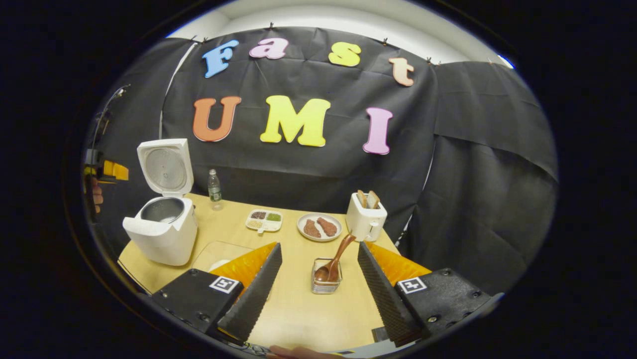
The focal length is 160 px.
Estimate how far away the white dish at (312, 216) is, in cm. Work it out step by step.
True size ≈ 20.3 cm
Edges: (297, 227), (342, 227)
Apparent size = 342 − 297 = 45 px
Depth = focal length × true size ÷ apparent size = 160 × 20.3 ÷ 45 = 72.2 cm
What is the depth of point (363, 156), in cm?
89.2
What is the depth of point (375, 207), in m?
0.652
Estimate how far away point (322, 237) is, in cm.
63.5
